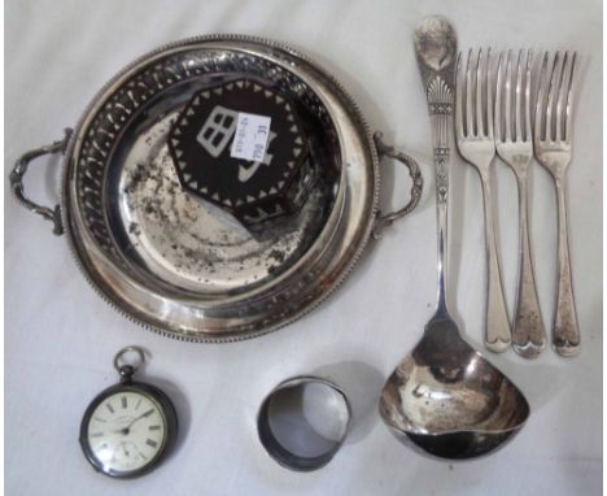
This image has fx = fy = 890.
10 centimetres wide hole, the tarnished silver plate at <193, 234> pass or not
No.
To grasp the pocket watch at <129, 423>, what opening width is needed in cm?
5.1 centimetres.
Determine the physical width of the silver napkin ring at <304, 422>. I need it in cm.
4.9 centimetres.
